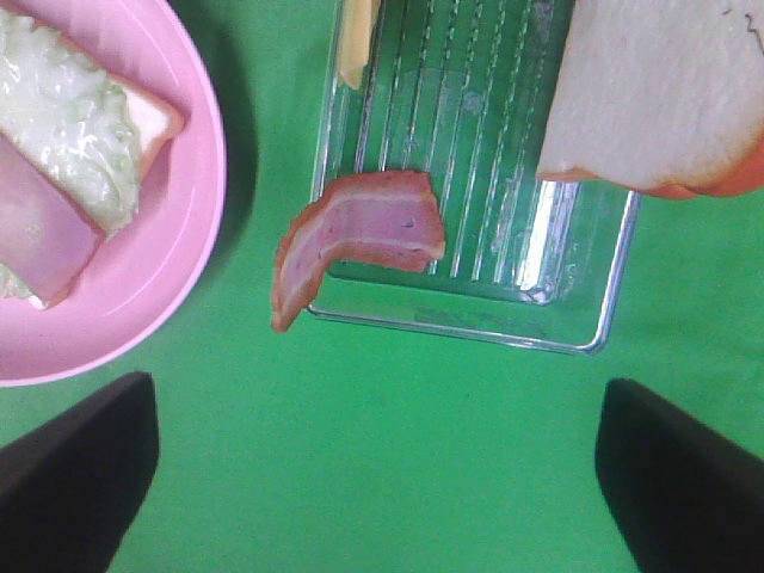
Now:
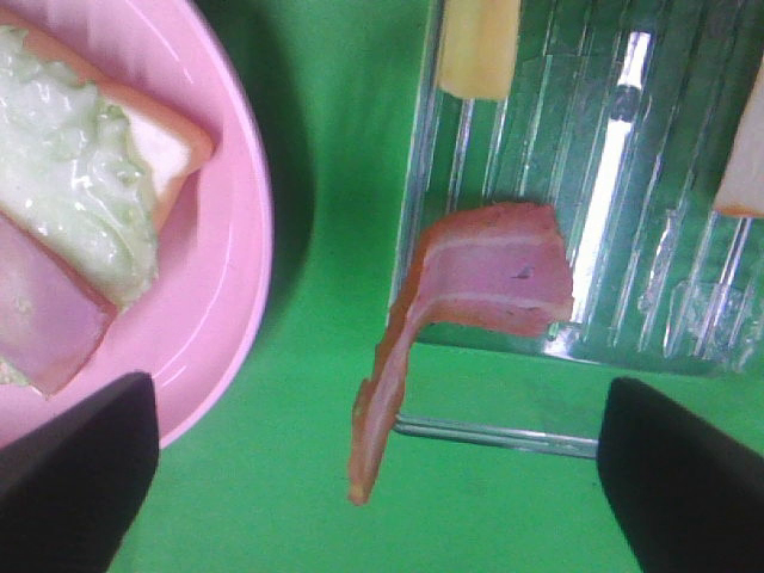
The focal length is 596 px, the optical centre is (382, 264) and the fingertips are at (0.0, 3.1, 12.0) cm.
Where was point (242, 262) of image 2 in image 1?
[201, 211]
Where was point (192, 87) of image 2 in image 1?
[172, 78]
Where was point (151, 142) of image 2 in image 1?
[140, 112]
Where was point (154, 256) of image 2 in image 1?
[137, 195]
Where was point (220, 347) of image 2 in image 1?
[178, 277]
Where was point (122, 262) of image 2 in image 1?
[112, 199]
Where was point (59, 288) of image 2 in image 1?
[63, 215]
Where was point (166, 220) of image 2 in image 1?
[148, 171]
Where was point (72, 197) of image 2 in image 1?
[80, 149]
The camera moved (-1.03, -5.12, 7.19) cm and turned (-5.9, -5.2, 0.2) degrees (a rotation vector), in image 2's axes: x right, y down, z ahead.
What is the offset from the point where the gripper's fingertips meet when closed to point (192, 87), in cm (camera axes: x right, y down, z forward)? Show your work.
In image 1: (172, 78)
Lens distortion: small
Without the rotation = (172, 78) rotated by (5.9, 5.2, -0.2) degrees = (224, 15)
Parallax in y = 15 - 87 = -72 px
Pixels from centre = 15 - 264 = -249 px
Depth = (focal length * move down - pixels from centre * move ahead) / parallax = (596 * (-5.12) - (-249) * 7.19) / (-72) = (-3051.52 - (-1790.31)) / (-72) = -1261.21 / (-72) = 17.5 cm
Right of the camera = (x - centre x) * depth / focal length = (192 - 382) * 17.5 / 596 = -5.6 cm
Down from the camera = (y - centre y) * depth / focal length = (87 - 264) * 17.5 / 596 = -5.2 cm
From the fingertips = (right, down, depth) - fingertips = (-5.6, -5.2, 17.5) - (0.0, 3.1, 12.0) = (-5.6, -8.3, 5.5) cm
Would closing now pinch that exact spot? no
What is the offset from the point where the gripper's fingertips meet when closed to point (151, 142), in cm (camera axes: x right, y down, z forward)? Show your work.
In image 1: (140, 112)
Lens distortion: small
Without the rotation = (140, 112) rotated by (5.9, 5.2, -0.2) degrees = (194, 52)
Parallax in y = 52 - 142 = -90 px
Pixels from centre = 52 - 264 = -212 px
Depth = (focal length * move down - pixels from centre * move ahead) / parallax = (596 * (-5.12) - (-212) * 7.19) / (-90) = (-3051.52 - (-1524.28)) / (-90) = -1527.24 / (-90) = 17.0 cm
Right of the camera = (x - centre x) * depth / focal length = (151 - 382) * 17.0 / 596 = -6.6 cm
Down from the camera = (y - centre y) * depth / focal length = (142 - 264) * 17.0 / 596 = -3.5 cm
From the fingertips = (right, down, depth) - fingertips = (-6.6, -3.5, 17.0) - (0.0, 3.1, 12.0) = (-6.6, -6.6, 5.0) cm
Would closing now pinch that exact spot? no
